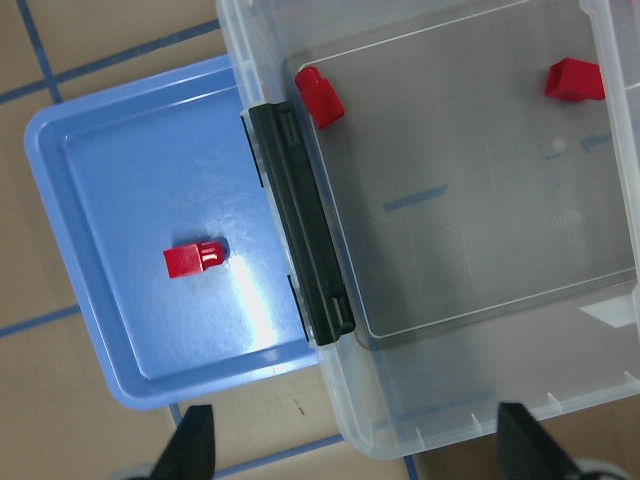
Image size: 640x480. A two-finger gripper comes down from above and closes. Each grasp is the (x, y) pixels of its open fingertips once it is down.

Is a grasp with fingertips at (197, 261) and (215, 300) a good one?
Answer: No

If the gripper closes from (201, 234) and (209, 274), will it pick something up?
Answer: Yes

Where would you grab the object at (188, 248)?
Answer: [[192, 232], [204, 279]]

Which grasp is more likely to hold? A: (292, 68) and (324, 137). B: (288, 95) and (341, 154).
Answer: A

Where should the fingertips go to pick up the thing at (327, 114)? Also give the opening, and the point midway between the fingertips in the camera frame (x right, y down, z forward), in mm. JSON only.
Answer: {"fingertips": [[317, 62], [319, 139]], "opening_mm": 79, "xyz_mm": [-6, -144, 481]}

